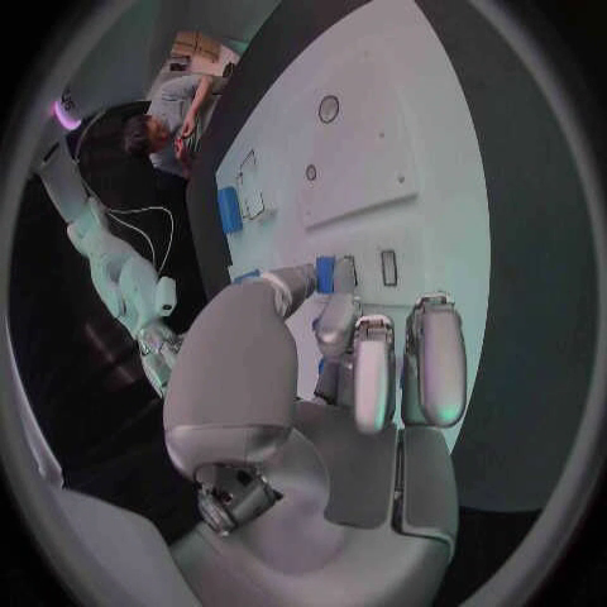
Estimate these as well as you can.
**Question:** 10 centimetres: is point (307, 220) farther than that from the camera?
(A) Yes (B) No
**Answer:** (A) Yes

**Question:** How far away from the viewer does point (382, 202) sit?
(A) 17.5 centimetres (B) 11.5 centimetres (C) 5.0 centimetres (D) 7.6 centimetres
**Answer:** (B) 11.5 centimetres

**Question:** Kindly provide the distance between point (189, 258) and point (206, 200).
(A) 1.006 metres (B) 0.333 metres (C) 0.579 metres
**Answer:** (B) 0.333 metres

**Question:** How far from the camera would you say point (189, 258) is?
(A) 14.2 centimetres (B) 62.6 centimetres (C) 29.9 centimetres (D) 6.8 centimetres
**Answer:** (B) 62.6 centimetres

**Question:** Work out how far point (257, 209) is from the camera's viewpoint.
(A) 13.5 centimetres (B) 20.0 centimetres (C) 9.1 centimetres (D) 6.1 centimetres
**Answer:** (B) 20.0 centimetres

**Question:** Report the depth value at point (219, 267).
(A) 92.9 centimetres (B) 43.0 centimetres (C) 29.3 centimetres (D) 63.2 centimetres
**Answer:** (B) 43.0 centimetres

